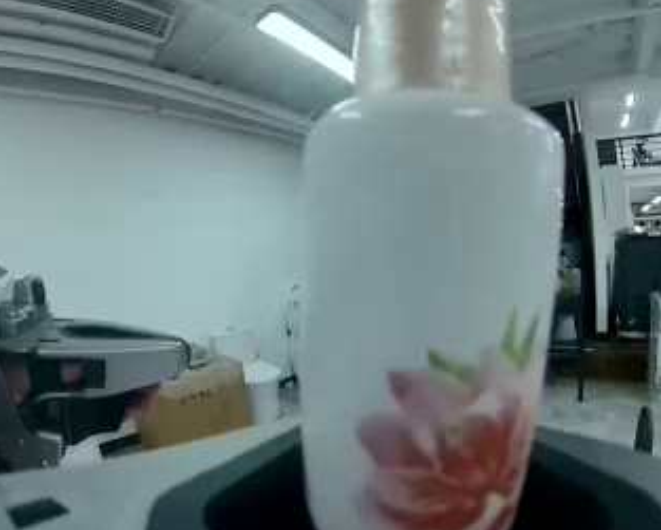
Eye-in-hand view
Find the distance between the point at [182, 231] and the camera. Reply in plain English.
Answer:
About 2.6 metres.
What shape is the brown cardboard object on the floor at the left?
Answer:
It is boxy, with flat sides and straight edges.
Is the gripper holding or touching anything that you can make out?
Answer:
No gripper fingers are clearly visible around the item in front of the camera, so I can't tell that anything is being held.
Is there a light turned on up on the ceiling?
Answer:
Yes, a bright one.
